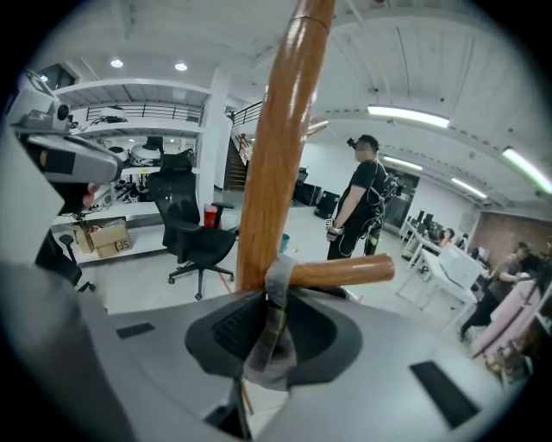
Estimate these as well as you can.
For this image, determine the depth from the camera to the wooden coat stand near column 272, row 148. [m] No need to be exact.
0.07m.
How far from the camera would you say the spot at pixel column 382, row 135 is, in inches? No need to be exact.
98in.
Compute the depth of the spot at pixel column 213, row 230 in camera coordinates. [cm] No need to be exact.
127cm.
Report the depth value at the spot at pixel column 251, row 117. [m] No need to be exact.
4.47m.
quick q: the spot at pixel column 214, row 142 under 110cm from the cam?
No.
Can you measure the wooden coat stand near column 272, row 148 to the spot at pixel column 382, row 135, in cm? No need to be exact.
428cm.
